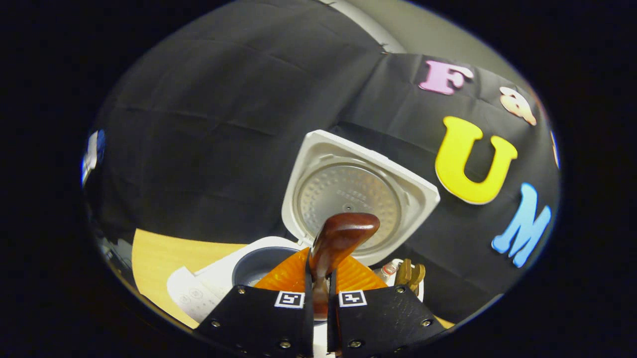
Q1. hey which is further back, the point at (331, 165) or the point at (410, 183)
[1] the point at (410, 183) [2] the point at (331, 165)
A1. 2

Q2. Which object lies further away from the lens, the point at (198, 153) or the point at (237, 208)?
[1] the point at (198, 153) [2] the point at (237, 208)
A2. 2

Q3. Please tell me whether the point at (359, 113) or the point at (426, 139) is farther from the camera.
[1] the point at (359, 113) [2] the point at (426, 139)
A3. 1

Q4. Any idea how far the point at (237, 208) is from the point at (331, 165)?
[1] 76.8 inches [2] 35.2 inches [3] 167.5 inches
A4. 2

Q5. What distance separates the point at (310, 106) from the camera?
[1] 129.3 inches [2] 82.4 inches [3] 33.4 inches [4] 52.5 inches
A5. 3

